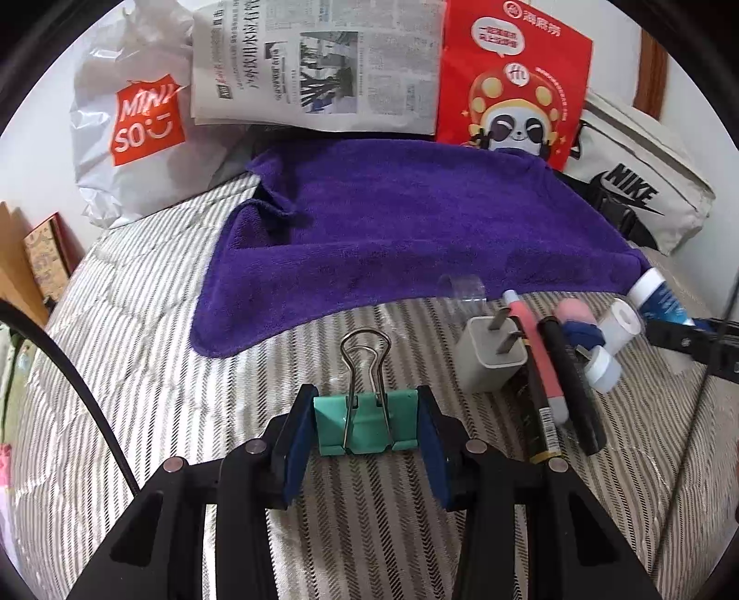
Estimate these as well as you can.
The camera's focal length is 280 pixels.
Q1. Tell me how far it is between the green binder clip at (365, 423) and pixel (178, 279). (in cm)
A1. around 16.8 centimeters

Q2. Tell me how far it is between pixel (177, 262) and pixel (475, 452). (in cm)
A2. around 23.0 centimeters

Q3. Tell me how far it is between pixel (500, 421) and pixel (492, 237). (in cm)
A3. around 15.0 centimeters

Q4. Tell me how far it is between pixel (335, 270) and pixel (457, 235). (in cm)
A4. around 11.4 centimeters

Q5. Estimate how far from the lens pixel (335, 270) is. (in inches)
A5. around 5.5 inches

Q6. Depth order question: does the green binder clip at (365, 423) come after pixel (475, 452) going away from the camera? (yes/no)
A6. yes

